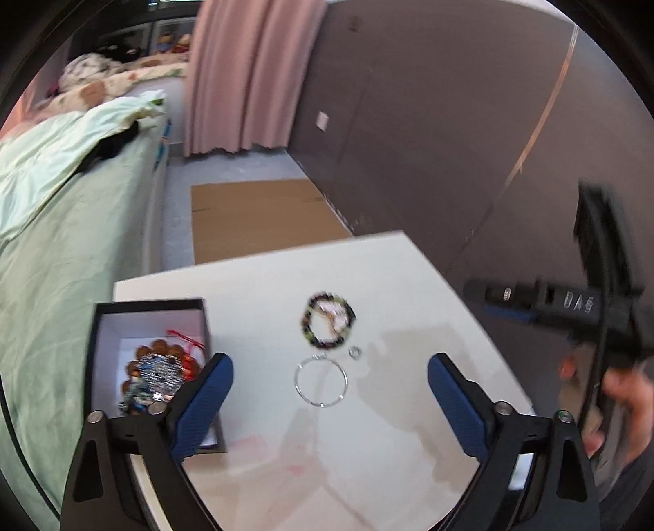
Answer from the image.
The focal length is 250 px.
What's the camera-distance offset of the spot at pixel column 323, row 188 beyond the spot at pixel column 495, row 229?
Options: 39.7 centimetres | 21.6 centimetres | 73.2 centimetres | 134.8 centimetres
73.2 centimetres
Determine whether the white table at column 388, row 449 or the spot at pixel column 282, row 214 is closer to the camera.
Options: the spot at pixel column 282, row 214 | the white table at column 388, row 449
the white table at column 388, row 449
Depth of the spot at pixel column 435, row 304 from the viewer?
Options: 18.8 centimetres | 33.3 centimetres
33.3 centimetres
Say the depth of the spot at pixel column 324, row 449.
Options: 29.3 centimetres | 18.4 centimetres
18.4 centimetres
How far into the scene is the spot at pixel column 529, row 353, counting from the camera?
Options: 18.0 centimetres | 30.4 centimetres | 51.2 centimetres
51.2 centimetres
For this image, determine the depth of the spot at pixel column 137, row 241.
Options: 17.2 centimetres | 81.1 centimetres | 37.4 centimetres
37.4 centimetres
